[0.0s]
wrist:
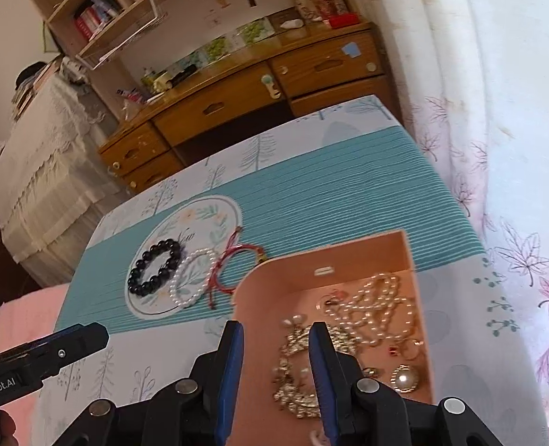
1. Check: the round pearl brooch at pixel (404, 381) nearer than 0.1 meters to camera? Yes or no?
no
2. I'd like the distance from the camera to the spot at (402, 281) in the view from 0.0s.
0.207 meters
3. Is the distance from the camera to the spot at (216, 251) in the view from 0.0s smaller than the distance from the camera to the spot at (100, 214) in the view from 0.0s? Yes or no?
yes
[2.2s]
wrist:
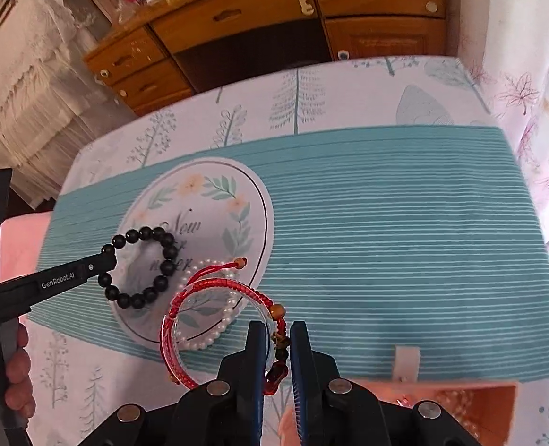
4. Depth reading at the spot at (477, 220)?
0.187 meters
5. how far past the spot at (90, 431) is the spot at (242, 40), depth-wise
0.545 meters
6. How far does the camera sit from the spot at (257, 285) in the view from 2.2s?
0.224 meters
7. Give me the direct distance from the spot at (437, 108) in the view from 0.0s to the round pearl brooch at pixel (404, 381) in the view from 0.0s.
0.590 meters
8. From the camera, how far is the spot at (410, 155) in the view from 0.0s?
0.310 meters
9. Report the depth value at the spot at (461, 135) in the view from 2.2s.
0.227 meters
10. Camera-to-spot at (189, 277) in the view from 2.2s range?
0.245 meters
